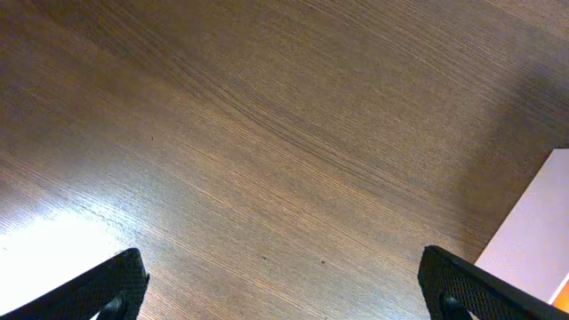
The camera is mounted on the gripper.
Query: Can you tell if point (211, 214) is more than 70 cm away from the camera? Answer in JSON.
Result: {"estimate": false}
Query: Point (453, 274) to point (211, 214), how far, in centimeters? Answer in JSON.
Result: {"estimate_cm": 32.5}
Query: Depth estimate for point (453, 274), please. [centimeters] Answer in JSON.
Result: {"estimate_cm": 7.7}
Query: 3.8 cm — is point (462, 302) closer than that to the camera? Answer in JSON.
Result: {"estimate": false}
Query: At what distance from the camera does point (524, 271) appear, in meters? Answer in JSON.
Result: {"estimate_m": 0.290}
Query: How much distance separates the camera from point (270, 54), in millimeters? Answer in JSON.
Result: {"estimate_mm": 363}
